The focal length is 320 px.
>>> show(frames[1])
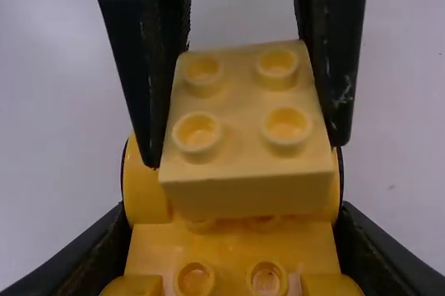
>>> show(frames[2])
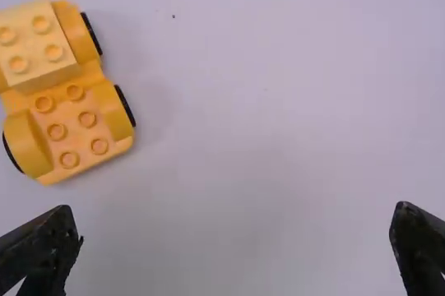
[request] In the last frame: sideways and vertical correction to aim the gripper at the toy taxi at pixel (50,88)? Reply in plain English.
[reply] Getting the TCP in line with the toy taxi at pixel (50,88) takes 0.096 metres to the left and 0.007 metres up.
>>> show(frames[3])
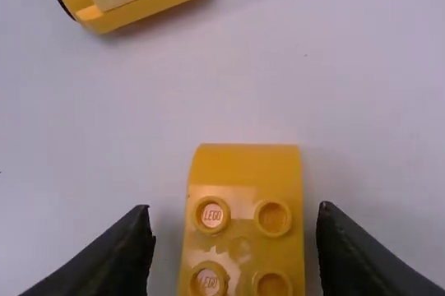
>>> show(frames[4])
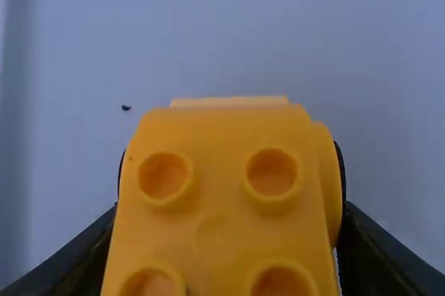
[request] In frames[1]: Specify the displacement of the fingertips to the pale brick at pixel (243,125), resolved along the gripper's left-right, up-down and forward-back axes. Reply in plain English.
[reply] The arm brings its fingertips to the pale brick at pixel (243,125) by translating the gripper 0.002 metres to the right, 0.039 metres up and 0.011 metres back.
